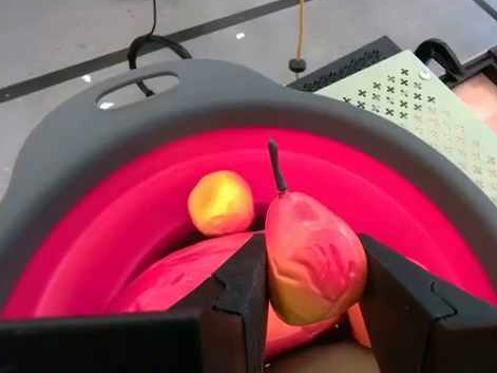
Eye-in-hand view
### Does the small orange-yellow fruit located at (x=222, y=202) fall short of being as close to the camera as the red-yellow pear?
Yes.

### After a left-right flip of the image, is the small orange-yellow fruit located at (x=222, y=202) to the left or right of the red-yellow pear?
Right.

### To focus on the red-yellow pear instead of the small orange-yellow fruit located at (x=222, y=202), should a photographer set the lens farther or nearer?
Nearer.

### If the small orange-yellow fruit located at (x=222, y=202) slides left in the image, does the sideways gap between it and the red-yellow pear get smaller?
No.

